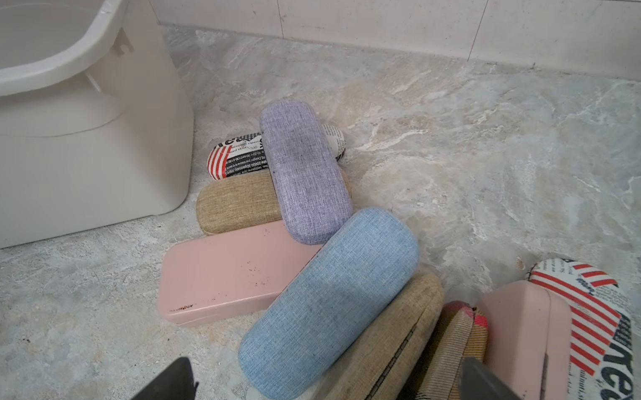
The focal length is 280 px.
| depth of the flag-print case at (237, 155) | 32 cm |
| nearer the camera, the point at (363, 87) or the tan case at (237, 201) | the tan case at (237, 201) |
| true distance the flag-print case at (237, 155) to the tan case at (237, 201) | 6 cm |
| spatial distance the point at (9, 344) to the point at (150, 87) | 27 cm |
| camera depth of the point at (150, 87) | 28 cm |
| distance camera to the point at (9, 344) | 27 cm |
